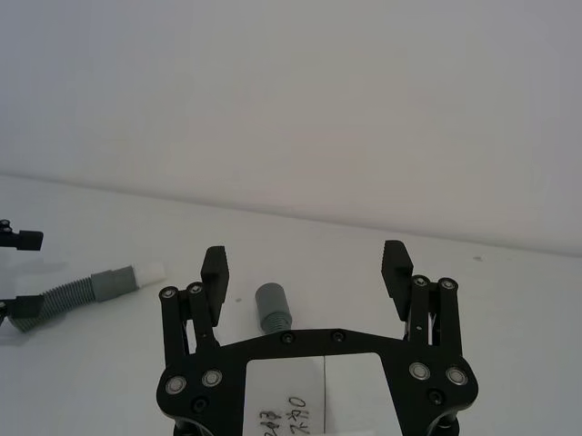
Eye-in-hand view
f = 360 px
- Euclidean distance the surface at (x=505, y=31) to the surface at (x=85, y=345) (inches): 18
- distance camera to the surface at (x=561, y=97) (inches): 13
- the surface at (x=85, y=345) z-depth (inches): 12
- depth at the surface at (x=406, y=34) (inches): 13
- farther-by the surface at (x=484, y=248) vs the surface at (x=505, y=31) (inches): 4
